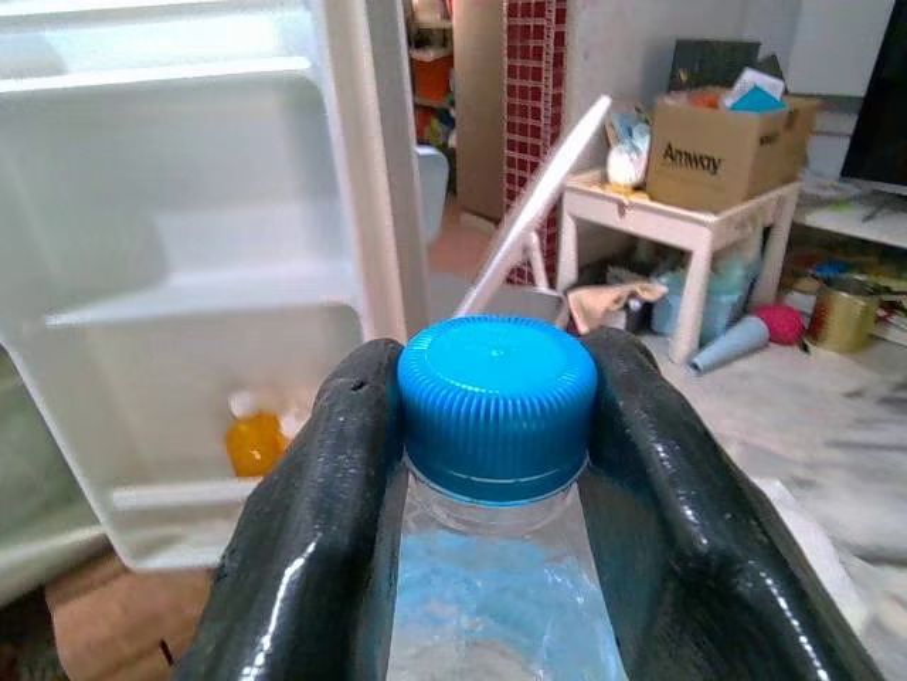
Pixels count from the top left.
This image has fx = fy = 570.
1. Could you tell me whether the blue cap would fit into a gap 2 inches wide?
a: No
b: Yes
b
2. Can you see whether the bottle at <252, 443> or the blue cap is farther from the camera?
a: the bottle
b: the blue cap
a
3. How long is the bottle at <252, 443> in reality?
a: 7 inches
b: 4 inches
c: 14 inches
b
